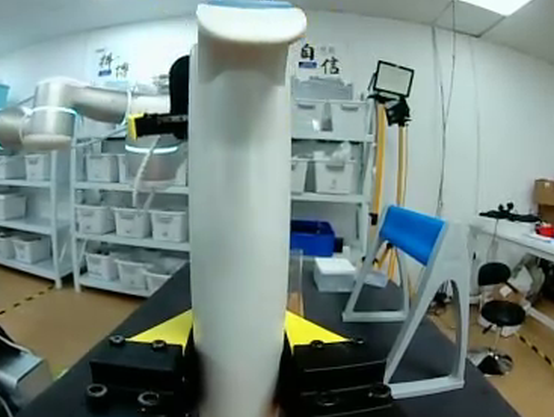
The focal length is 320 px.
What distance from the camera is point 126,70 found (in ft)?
8.68

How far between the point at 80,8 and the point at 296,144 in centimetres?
244.8

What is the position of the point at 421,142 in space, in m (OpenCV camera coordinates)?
(1.323, -0.575, 2.635)

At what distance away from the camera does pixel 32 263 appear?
7.907 feet

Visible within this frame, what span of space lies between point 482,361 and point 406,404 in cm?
175.7

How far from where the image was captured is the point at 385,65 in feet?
5.85

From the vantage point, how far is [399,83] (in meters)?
1.87

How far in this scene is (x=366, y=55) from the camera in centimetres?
257.8

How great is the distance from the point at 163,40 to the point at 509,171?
3.70 metres

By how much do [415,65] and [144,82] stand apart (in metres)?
2.57

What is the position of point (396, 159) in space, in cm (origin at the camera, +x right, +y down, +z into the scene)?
(104.4, -41.5, 261.8)

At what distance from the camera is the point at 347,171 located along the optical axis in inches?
82.67

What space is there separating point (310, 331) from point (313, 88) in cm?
274.9

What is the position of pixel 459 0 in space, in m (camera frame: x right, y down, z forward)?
(1.628, -1.717, 1.956)

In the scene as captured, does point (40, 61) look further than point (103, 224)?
Yes

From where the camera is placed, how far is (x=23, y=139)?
59.8cm

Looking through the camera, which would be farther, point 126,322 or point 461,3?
point 461,3

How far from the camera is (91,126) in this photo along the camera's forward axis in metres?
2.22

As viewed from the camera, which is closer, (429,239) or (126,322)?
(429,239)

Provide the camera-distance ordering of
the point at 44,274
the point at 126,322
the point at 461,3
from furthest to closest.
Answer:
the point at 44,274 → the point at 461,3 → the point at 126,322

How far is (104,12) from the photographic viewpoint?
2.35 metres

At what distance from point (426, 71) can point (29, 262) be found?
13.912ft

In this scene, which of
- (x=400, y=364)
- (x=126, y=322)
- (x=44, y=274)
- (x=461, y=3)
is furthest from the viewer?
(x=44, y=274)
